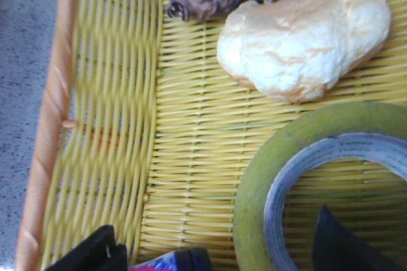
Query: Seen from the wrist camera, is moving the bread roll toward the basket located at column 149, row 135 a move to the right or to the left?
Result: left
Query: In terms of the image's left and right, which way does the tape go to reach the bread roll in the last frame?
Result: left
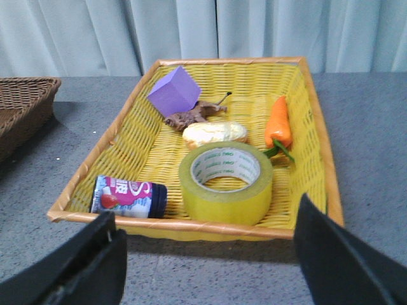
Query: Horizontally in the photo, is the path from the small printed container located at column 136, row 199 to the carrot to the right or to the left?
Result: right
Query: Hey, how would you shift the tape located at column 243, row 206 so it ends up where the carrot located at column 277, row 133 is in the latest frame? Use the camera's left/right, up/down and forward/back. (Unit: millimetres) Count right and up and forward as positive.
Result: (63, 82, 111)
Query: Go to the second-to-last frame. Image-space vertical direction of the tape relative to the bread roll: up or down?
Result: down
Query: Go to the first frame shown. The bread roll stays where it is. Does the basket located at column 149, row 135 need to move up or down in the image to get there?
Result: up
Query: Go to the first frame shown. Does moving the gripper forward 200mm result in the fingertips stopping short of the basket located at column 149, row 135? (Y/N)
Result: N
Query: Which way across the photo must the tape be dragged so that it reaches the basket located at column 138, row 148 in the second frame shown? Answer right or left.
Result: left
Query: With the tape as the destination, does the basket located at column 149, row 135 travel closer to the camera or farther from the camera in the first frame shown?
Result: closer
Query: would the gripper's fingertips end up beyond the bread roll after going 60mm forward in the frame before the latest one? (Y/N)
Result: N
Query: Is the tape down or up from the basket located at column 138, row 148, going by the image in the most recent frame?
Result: down
